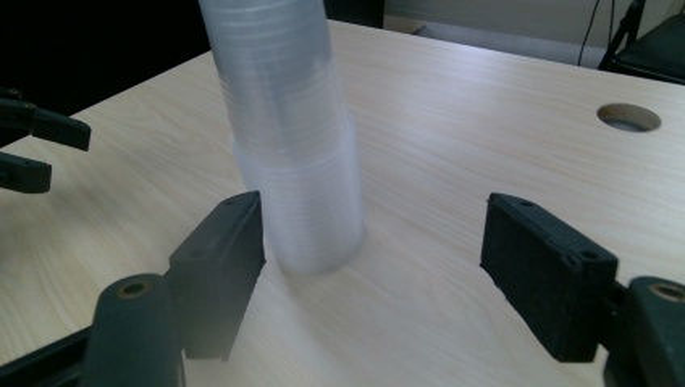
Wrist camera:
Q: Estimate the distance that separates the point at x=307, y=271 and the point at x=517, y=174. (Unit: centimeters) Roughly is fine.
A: 19 cm
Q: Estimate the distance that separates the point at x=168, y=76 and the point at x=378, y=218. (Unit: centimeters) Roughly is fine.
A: 42 cm
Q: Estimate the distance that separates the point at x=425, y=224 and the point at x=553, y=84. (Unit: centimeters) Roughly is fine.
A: 25 cm
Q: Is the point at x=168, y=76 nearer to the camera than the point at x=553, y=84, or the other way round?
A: The point at x=553, y=84
